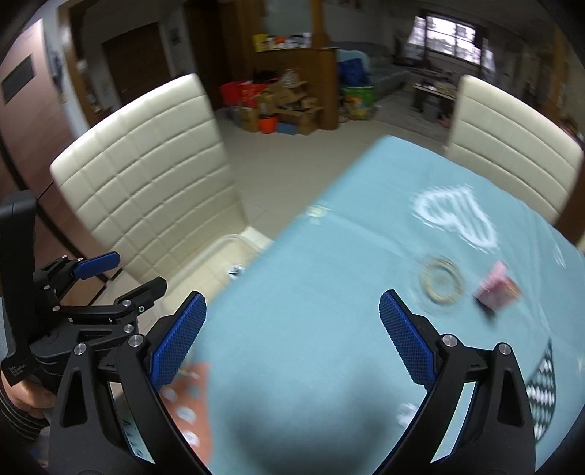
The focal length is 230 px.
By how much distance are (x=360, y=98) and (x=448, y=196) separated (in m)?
2.249

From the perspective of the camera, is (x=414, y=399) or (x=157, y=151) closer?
(x=414, y=399)

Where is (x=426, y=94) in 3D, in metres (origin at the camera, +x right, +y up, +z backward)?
(1.762, 1.829, -2.137)

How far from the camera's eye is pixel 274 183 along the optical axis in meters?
1.621

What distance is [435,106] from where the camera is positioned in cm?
207.1

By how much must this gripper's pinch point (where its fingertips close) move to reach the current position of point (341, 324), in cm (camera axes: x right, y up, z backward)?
(5.1, -5.8, -9.0)

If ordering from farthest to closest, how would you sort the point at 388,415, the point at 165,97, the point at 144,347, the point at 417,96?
the point at 417,96, the point at 165,97, the point at 388,415, the point at 144,347

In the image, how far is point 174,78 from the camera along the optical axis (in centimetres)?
284.5

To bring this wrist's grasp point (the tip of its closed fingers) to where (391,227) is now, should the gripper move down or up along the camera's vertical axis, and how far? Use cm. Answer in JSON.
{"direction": "up", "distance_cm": 4.7}

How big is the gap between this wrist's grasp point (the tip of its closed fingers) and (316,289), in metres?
0.125

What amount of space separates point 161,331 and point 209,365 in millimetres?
166

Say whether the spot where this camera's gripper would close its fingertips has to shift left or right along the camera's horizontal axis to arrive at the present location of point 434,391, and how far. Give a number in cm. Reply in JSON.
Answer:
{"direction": "right", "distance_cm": 4.1}

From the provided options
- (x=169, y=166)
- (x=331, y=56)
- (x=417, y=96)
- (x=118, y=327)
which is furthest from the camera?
(x=417, y=96)

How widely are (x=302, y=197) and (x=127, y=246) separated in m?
1.185

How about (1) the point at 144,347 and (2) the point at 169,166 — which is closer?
(1) the point at 144,347

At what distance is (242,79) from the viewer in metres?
2.074

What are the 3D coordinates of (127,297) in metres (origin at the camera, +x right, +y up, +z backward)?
(-0.120, -0.047, -0.129)

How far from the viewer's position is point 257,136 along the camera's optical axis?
7.084ft

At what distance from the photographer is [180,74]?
2.721 m

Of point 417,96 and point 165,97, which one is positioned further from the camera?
point 417,96

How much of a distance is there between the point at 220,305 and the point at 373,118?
266.5cm

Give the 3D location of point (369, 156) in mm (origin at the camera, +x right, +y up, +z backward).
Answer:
(153, 155, -411)

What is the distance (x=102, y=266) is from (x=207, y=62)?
357.4 cm

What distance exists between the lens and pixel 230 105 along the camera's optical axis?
2.201 metres

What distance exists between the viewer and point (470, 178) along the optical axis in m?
0.348

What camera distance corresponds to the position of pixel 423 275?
0.784 feet

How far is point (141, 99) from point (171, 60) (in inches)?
153.51
